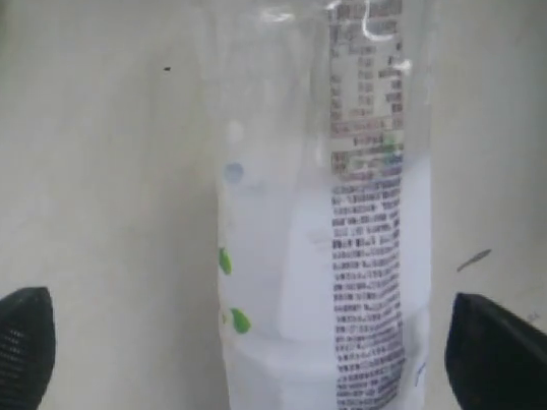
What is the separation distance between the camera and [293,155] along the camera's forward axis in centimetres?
11.4

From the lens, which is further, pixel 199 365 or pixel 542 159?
pixel 199 365

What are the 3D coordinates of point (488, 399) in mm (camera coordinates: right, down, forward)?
(44, 39, 106)

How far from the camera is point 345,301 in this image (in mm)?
121

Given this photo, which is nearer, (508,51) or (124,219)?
(508,51)

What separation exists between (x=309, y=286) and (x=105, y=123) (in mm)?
109

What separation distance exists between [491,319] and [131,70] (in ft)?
0.46

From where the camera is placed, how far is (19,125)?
189 millimetres

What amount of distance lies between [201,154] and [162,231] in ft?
0.12

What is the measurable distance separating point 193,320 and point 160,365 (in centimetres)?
2.6

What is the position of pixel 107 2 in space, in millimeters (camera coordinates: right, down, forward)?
(-59, -71, 174)

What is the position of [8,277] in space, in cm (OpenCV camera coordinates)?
(-11.0, 3.0, 20.6)

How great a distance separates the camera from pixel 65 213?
0.644 feet

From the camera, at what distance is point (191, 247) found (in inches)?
7.69

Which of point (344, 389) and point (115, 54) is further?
point (115, 54)

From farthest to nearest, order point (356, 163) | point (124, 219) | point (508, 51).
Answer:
1. point (124, 219)
2. point (508, 51)
3. point (356, 163)

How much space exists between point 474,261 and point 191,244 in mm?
105

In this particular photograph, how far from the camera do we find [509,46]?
166 millimetres

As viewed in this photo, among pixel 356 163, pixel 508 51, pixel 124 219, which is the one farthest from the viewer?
pixel 124 219

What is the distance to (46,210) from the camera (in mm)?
197

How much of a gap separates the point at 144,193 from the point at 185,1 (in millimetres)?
72

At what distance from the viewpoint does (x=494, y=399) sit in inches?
4.08

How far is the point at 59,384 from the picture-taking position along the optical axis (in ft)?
0.71
